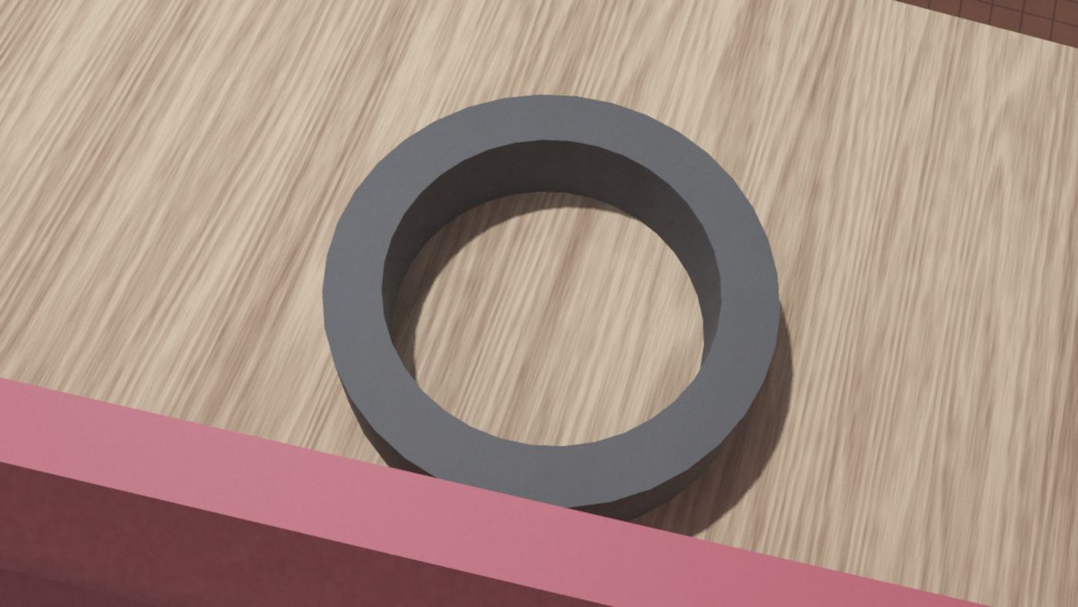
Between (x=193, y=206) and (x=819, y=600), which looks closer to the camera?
(x=819, y=600)

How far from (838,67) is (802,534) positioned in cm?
13.2

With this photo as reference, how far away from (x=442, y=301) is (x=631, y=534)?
0.151 m

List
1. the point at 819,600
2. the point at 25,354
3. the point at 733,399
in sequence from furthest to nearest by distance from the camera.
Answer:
the point at 25,354, the point at 733,399, the point at 819,600

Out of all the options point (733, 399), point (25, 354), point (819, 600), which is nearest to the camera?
point (819, 600)

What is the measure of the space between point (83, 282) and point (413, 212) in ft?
0.277

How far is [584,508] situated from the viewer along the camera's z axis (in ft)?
0.742

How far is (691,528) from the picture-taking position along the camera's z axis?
24.6 cm

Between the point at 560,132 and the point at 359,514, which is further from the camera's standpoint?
the point at 560,132

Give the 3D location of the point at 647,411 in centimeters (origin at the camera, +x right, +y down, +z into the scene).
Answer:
(2.5, 2.5, 25.8)

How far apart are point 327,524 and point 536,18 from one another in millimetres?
212

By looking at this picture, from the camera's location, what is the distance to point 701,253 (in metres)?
0.259

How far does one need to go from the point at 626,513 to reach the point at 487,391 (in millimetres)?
45

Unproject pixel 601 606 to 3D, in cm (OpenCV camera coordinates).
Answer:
(0.7, 3.4, 12.2)

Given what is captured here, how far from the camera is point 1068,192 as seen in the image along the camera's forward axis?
0.942 ft

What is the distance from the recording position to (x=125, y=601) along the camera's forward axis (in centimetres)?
23.2

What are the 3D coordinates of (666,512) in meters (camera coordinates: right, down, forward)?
(0.029, 0.047, 0.248)

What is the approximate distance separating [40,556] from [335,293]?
79mm

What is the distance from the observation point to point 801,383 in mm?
262

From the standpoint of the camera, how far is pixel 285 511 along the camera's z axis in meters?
0.124

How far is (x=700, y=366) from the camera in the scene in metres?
0.263

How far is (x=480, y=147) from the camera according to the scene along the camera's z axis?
0.851ft

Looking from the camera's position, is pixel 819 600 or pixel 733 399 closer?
pixel 819 600
